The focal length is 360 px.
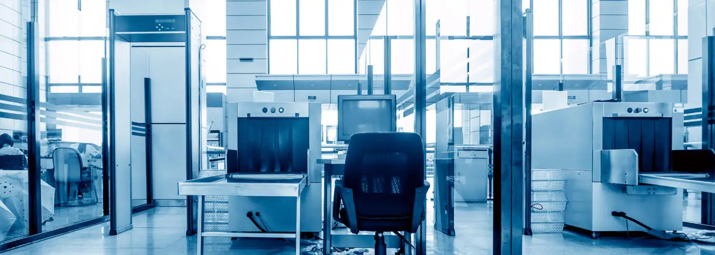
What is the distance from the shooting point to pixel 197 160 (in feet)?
11.1

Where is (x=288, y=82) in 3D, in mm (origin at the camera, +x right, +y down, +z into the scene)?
(-1379, -907, 7297)

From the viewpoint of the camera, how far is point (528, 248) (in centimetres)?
293

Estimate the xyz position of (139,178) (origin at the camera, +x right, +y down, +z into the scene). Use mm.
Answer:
(-2912, 686, 4859)

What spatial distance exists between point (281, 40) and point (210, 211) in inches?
260

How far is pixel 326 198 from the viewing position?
2791mm

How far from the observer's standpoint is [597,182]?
3.16 m

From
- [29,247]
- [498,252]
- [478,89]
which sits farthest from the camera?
[29,247]

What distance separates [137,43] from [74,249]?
3.06m

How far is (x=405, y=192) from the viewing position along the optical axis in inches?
80.9

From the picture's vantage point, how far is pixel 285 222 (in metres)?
3.14

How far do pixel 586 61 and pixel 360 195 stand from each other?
4.06 metres

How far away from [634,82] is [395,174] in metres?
3.66

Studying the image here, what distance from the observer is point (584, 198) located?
130 inches

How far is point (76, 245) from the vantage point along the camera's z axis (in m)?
3.02

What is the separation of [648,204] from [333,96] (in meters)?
5.46

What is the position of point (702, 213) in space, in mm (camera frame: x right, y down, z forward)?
(3548, 889, 3732)

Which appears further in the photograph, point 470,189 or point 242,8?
point 242,8

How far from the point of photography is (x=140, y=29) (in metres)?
3.86

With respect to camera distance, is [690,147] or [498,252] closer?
[498,252]

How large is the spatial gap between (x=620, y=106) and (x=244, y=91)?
7.20 m

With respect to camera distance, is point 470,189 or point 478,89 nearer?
point 478,89

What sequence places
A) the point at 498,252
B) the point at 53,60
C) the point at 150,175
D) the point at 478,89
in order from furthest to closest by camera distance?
the point at 150,175 → the point at 53,60 → the point at 478,89 → the point at 498,252
